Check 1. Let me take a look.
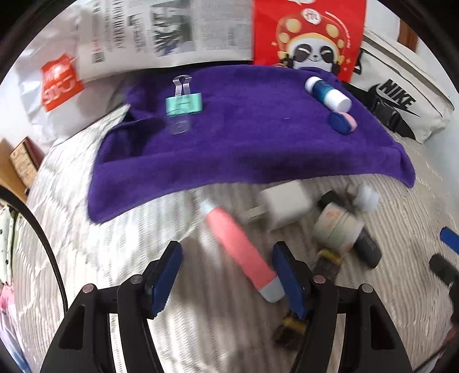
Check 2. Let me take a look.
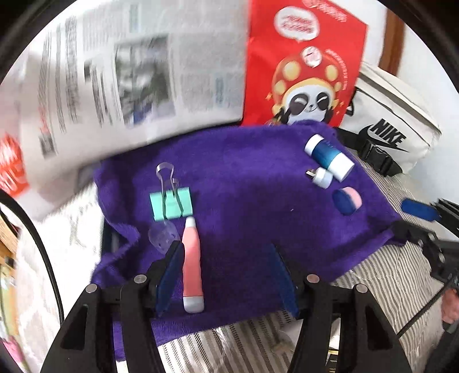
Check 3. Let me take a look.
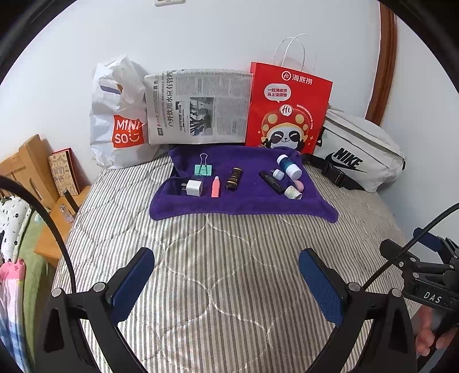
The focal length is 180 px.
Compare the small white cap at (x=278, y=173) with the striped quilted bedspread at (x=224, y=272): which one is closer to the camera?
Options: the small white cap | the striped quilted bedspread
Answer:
the striped quilted bedspread
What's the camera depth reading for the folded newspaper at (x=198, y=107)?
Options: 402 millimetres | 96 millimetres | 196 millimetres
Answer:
402 millimetres
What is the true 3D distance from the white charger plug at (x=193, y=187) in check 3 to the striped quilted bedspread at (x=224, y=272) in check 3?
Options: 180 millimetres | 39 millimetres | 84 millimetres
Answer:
180 millimetres
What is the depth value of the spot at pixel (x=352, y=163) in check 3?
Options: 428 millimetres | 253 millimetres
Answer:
428 millimetres
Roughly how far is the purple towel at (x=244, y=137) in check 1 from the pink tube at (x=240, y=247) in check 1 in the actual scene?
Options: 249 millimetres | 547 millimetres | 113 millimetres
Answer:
113 millimetres
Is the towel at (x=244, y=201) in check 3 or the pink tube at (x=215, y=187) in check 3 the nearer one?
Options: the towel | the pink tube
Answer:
the towel
